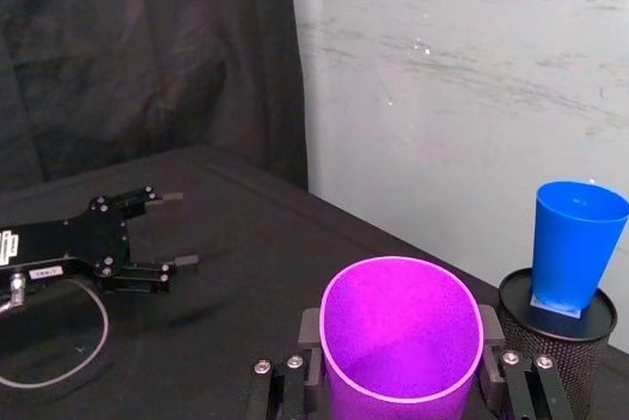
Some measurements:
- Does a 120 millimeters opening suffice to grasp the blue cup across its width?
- Yes.
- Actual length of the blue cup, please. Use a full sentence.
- Lengthwise, the blue cup comes in at around 96 millimeters.
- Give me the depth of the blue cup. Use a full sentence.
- The blue cup lies at roughly 315 millimeters from the camera.
